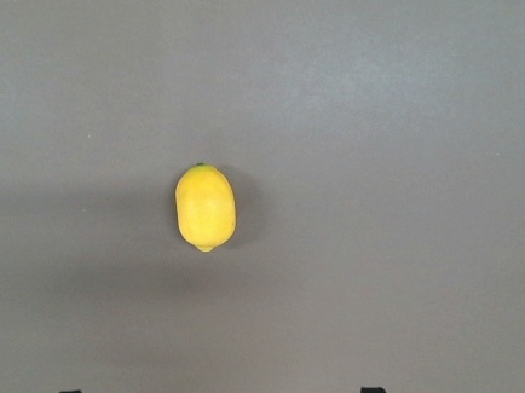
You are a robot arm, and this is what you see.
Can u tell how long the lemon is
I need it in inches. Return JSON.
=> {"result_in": 3.5}
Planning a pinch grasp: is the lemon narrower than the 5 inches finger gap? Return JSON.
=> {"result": true}
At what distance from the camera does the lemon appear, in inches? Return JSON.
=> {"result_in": 18.3}
